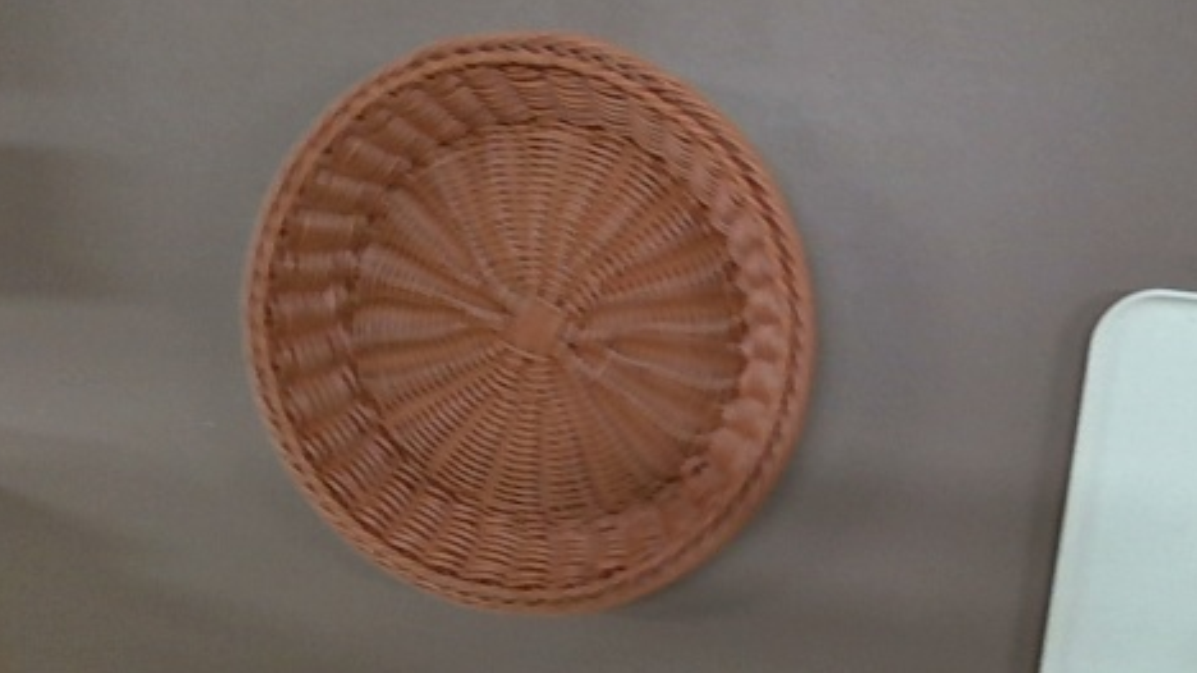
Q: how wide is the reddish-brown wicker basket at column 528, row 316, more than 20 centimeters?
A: yep
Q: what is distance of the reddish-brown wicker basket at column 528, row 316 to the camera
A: 54.0 centimeters
